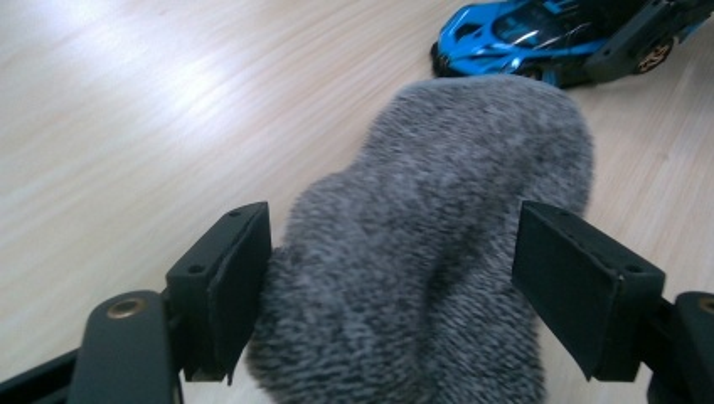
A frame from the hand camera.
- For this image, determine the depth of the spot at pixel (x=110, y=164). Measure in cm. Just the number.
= 18.1
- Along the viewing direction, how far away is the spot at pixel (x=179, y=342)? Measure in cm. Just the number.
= 6.5
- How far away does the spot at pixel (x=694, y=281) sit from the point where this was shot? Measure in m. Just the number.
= 0.148
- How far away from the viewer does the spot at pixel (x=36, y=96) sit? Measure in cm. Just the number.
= 21.0
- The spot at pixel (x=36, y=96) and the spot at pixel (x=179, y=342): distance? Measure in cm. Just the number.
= 22.9
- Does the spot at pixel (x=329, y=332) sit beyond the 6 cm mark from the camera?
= Yes
